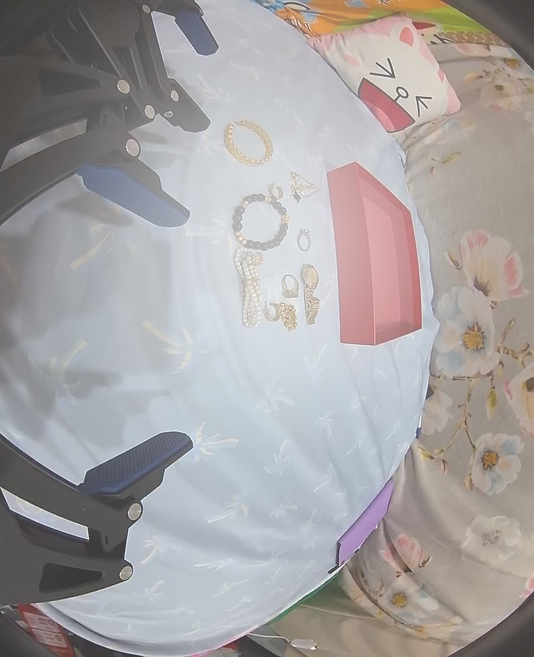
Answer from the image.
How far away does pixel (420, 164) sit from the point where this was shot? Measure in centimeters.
50.0
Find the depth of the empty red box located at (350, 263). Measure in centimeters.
29.2
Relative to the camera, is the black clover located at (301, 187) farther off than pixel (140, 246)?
yes
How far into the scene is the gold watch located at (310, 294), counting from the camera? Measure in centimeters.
27.0
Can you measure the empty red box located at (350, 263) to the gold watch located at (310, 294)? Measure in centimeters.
7.5
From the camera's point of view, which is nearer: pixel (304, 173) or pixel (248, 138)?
pixel (248, 138)
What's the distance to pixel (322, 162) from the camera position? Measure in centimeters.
29.4
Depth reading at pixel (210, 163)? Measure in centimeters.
18.6
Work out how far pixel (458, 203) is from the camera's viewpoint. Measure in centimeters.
43.5
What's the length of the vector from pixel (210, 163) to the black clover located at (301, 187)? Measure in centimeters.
12.2
